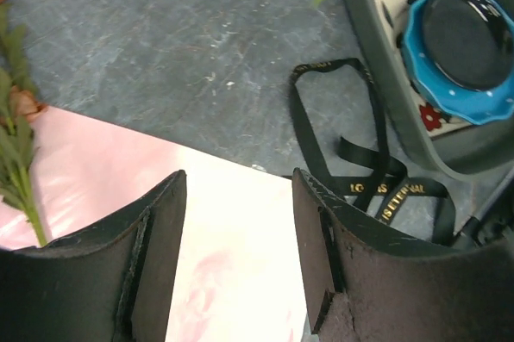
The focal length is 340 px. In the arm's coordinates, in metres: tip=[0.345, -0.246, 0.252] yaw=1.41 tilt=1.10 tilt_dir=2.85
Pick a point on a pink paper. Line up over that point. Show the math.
Pink paper: pixel (239, 286)
Spot straight below the gripper: (188, 195)
Error right in the image ≈ 0.059 m
Error up in the image ≈ -0.100 m
Image right, in the arm's axes = (cos(yaw), sin(yaw)) = (cos(1.41), sin(1.41)) = (0.160, 0.987)
Image up, in the arm's axes = (-sin(yaw), cos(yaw)) = (-0.987, 0.160)
Move = error right × image right + error up × image up = 0.059 × (0.160, 0.987) + (-0.100) × (-0.987, 0.160) = (0.108, 0.042) m
New position = tip + move = (0.345, -0.246) + (0.108, 0.042) = (0.453, -0.204) m
Length of the move = √(0.108² + 0.042²) = 0.116 m
Lined up to begin with (within 0.02 m)? 0.116 ≥ 0.02, so no
